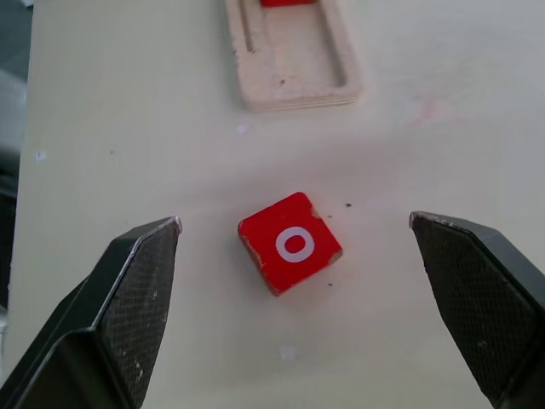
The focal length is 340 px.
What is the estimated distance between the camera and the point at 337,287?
0.434ft

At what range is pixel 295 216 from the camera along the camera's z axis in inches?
5.28

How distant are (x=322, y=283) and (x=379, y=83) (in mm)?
106

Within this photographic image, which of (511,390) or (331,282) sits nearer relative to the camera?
(511,390)

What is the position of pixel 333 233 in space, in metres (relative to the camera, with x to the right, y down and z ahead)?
(0.027, 0.012, 0.141)

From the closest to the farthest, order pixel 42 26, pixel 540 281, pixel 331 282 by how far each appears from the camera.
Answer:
pixel 540 281
pixel 331 282
pixel 42 26

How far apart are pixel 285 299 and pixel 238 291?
1.8 centimetres

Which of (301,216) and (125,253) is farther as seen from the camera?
(301,216)

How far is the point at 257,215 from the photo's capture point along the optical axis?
133 millimetres

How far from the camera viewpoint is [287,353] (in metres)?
0.12

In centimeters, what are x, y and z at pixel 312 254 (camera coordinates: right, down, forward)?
(1.7, 1.9, 12.8)

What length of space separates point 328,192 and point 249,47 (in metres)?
0.09

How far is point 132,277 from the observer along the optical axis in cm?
6.8

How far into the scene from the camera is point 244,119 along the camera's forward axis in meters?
0.16

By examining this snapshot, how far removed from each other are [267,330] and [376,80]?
132 millimetres

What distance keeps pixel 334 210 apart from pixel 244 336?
0.207 ft

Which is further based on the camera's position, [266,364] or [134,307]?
[266,364]

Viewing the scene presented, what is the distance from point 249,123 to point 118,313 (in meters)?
0.12

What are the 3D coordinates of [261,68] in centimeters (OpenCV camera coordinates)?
(-0.4, -6.8, 16.8)

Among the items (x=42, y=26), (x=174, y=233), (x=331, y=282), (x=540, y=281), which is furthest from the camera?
(x=42, y=26)

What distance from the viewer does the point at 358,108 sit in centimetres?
16.5

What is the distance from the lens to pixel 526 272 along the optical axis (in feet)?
0.21

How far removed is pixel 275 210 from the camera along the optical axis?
0.442 ft
